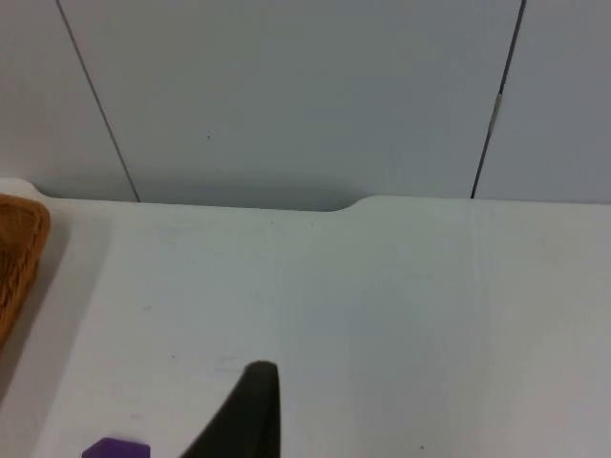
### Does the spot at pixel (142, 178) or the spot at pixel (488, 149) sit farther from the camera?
the spot at pixel (142, 178)

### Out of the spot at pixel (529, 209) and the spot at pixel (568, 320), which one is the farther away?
the spot at pixel (529, 209)

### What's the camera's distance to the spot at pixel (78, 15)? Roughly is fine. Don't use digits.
twenty inches

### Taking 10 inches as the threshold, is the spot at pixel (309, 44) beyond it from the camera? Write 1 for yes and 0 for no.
1

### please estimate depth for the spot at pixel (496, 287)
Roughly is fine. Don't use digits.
twenty-three inches

